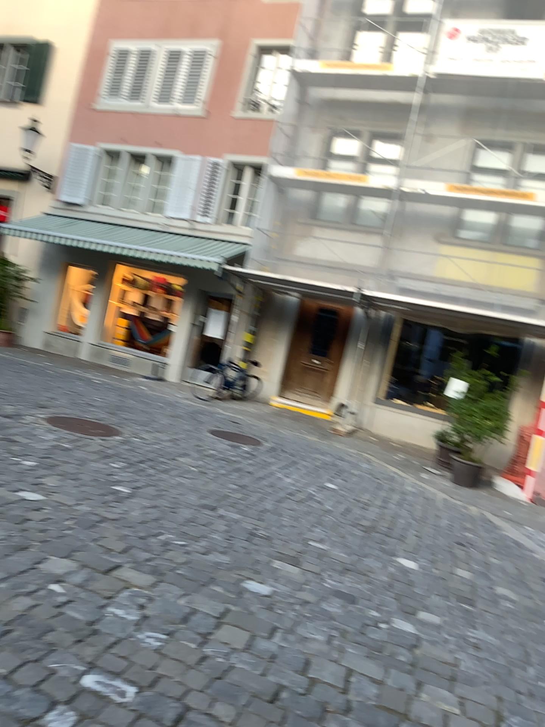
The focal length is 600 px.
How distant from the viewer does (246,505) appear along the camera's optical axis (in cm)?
477

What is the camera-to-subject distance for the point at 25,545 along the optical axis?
9.75 ft

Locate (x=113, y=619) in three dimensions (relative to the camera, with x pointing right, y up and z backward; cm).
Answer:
(-65, -109, -249)

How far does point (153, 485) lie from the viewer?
4.64 metres

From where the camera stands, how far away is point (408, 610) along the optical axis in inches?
134

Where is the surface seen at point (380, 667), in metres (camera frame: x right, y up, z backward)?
(0.48, -1.38, -2.66)

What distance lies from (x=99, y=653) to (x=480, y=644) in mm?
2024

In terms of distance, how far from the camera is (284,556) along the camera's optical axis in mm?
3789

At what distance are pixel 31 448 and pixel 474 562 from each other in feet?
11.9

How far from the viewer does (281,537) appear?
419 centimetres

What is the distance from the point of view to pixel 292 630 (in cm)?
279

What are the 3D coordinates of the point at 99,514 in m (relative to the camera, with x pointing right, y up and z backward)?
(-1.05, -0.97, -3.67)

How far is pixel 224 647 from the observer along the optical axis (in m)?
2.48

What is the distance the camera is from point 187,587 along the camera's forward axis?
2965mm
